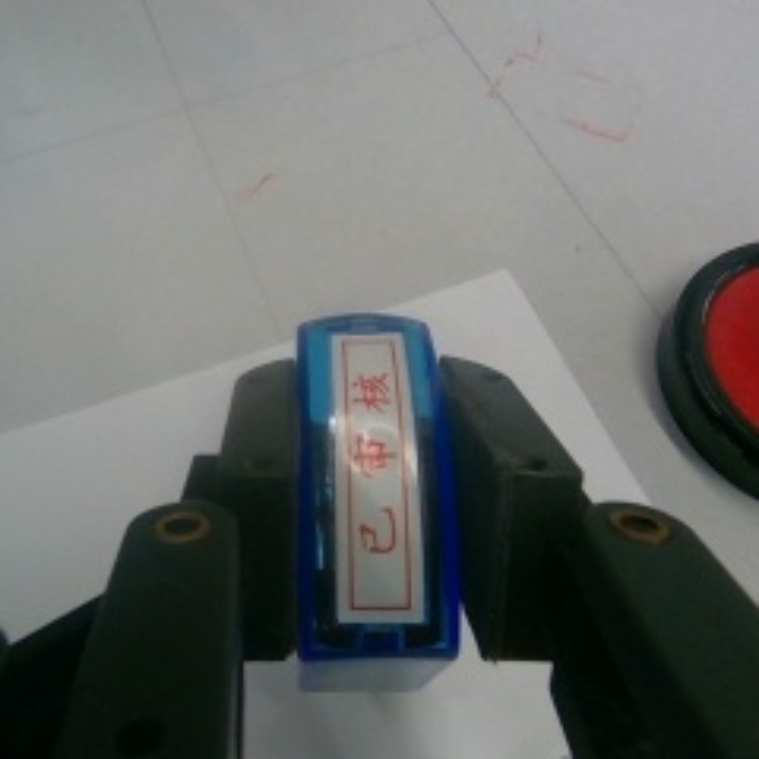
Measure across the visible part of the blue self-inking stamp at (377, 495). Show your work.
Physical size ~ 4.8 cm
Endpoints: (377, 317), (377, 687)
Size in the image = 687 - 317 = 370 px
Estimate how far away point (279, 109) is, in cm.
21.5
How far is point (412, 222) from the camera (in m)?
0.192
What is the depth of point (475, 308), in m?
0.177
